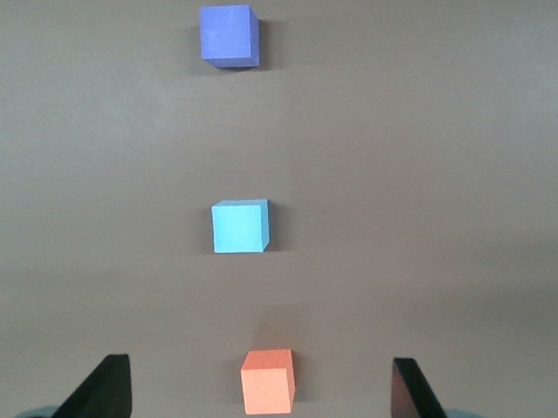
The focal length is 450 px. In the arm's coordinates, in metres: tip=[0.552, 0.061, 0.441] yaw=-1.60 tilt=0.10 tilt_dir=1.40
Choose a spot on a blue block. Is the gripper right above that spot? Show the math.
Blue block: at (229, 27)
Where the gripper would land: (316, 215)
Error right in the picture: about -0.096 m
Error up in the picture: about 0.229 m
Picture right, in the arm's axes = (cos(yaw), sin(yaw)) = (cos(-1.60), sin(-1.60)) = (-0.029, -1.000)
Picture up, in the arm's axes = (-sin(yaw), cos(yaw)) = (1.000, -0.029)
Move = error right * picture right + error up * picture up = -0.096 * (-0.029, -1.000) + 0.229 * (1.000, -0.029) = (0.232, 0.089) m
Target = tip + move = (0.552, 0.061) + (0.232, 0.089) = (0.784, 0.150) m
Length of the move = sqrt(0.232^2 + 0.089^2) = 0.248 m
Lined up (within 0.02 m)? 0.248 >= 0.02, so no
